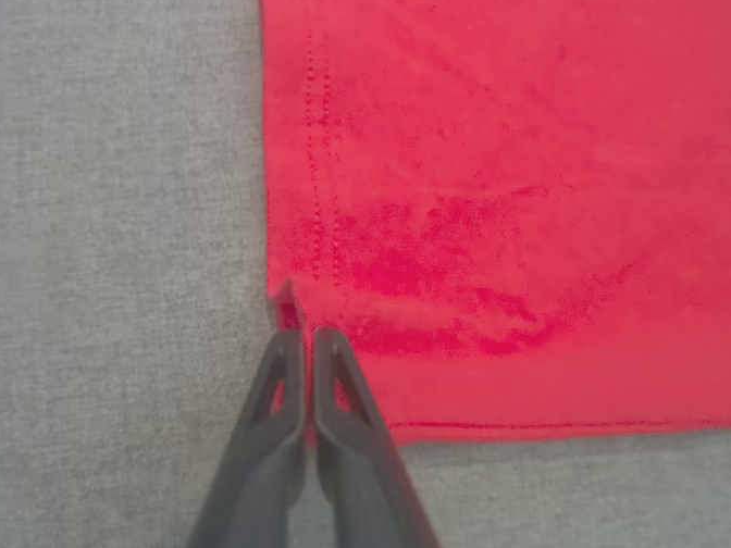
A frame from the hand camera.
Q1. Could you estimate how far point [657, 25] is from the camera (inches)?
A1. 6.9 inches

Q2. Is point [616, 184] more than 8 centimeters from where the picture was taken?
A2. yes

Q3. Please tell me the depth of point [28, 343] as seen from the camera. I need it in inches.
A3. 4.8 inches

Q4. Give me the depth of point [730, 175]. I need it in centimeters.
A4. 16.7 centimeters

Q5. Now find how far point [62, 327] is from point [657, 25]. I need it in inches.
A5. 7.7 inches

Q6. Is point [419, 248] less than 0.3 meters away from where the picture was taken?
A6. yes

